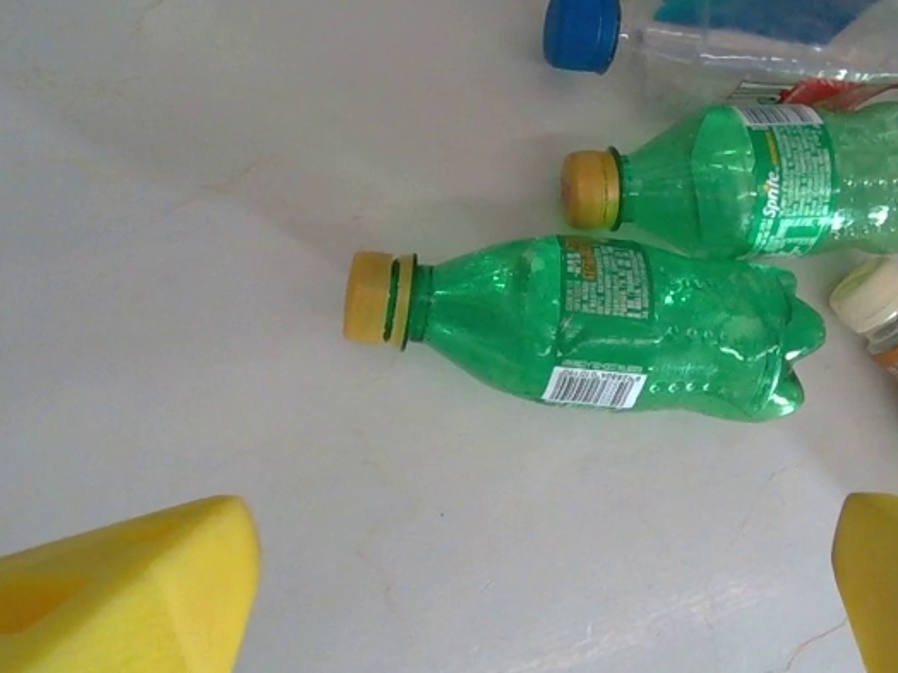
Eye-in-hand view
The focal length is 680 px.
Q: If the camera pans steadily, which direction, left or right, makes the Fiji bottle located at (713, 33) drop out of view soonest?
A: Left
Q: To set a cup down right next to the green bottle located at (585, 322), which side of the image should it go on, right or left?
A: Right
